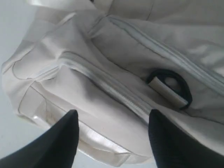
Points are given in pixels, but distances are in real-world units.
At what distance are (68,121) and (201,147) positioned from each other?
0.221ft

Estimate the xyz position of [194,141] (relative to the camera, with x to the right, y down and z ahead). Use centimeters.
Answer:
(3.8, 3.0, 7.9)

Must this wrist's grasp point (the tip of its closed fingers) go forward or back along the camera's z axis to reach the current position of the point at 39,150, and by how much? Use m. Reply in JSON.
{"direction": "back", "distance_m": 0.049}

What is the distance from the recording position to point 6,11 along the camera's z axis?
29.9 cm

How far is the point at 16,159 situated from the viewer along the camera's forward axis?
64mm

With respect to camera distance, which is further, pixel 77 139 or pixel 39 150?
pixel 77 139

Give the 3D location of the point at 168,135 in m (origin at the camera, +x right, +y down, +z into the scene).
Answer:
(0.028, 0.029, 0.087)

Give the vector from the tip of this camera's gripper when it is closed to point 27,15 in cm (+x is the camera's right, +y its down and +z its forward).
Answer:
(-14.6, -13.6, 18.2)

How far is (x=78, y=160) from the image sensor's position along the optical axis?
300 millimetres

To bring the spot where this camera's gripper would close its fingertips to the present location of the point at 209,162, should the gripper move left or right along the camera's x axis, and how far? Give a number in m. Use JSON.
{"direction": "right", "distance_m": 0.033}

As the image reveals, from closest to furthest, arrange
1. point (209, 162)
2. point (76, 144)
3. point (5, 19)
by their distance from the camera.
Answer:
point (209, 162)
point (76, 144)
point (5, 19)

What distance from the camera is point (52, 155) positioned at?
0.244 feet

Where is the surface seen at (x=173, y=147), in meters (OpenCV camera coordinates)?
(0.028, 0.033, 0.080)

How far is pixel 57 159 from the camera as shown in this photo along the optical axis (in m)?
0.081

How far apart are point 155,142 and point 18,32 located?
11.63 inches

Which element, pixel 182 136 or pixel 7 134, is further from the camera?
pixel 7 134

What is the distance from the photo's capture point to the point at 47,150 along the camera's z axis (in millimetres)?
71

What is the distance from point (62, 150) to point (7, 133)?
27.4 centimetres

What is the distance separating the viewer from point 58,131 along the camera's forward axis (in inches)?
3.46

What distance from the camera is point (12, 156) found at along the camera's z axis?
6.7 centimetres

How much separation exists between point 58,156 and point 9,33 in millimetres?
290

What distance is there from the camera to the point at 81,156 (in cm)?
29.9

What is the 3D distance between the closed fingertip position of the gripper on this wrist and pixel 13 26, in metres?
0.276

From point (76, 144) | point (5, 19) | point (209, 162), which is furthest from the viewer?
point (5, 19)

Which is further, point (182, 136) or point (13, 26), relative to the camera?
point (13, 26)
